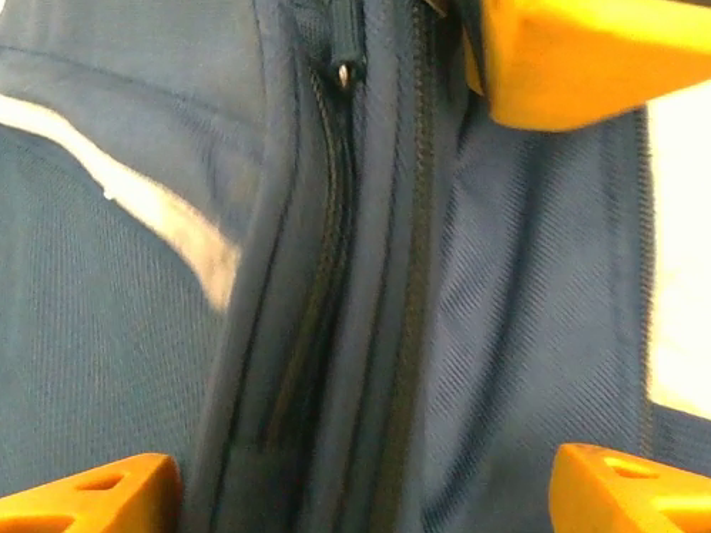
Which is farther out, the point at (x=666, y=71) or the point at (x=686, y=341)?
A) the point at (x=686, y=341)
B) the point at (x=666, y=71)
A
Quick one: depth of the point at (x=499, y=489)?
A) 7 cm
B) 14 cm
C) 27 cm
B
Could you work out the distance between the point at (x=475, y=442) and the point at (x=71, y=285)?
A) 5 cm
B) 8 cm
C) 3 cm
D) 12 cm
D
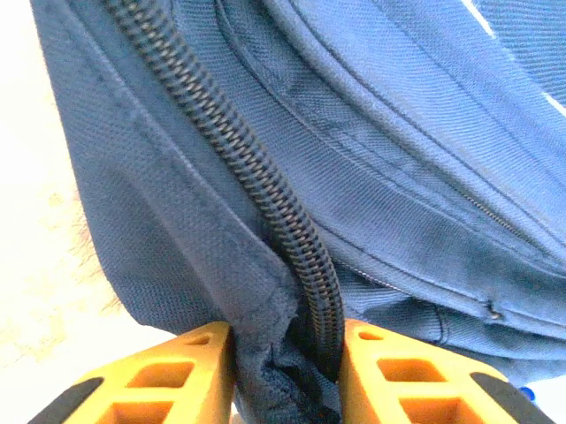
Which is farther out, the point at (x=146, y=324) or the point at (x=79, y=391)?
A) the point at (x=146, y=324)
B) the point at (x=79, y=391)
A
Quick one: depth of the point at (x=408, y=314)?
A) 13 cm
B) 48 cm
C) 25 cm
A
Could you work out the distance between the point at (x=146, y=324) and the point at (x=180, y=242)?
A) 5 cm
B) 3 cm
C) 2 cm
B
